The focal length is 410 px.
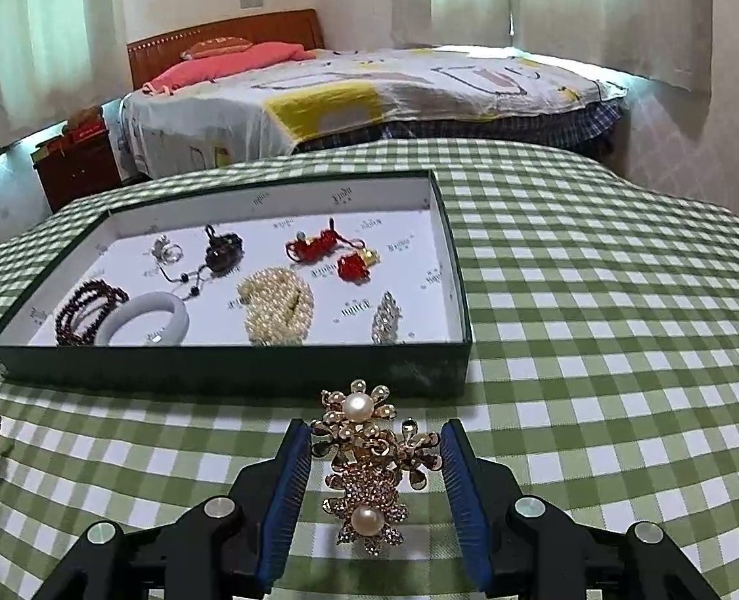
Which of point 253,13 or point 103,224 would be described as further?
point 253,13

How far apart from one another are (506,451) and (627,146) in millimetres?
1726

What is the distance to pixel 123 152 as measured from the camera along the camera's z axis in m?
2.004

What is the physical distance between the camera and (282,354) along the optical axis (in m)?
0.170

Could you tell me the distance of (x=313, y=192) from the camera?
34.4cm

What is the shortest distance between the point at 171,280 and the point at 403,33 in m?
2.217

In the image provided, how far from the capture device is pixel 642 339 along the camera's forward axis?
203 millimetres

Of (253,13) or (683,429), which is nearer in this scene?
(683,429)

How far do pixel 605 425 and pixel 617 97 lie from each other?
5.257ft

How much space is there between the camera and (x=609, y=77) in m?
1.272

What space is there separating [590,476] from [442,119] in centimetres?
80.3

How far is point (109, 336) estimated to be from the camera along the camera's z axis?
0.236 m

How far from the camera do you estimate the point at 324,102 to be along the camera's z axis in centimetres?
63.4

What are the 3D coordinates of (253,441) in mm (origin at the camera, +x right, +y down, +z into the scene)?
(-53, 64, 172)

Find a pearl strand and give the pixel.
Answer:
(276, 305)

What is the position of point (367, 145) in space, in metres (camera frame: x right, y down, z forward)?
(-0.004, -0.227, 0.565)

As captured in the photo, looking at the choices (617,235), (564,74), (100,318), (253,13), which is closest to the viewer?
(100,318)

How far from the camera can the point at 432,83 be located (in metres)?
0.817
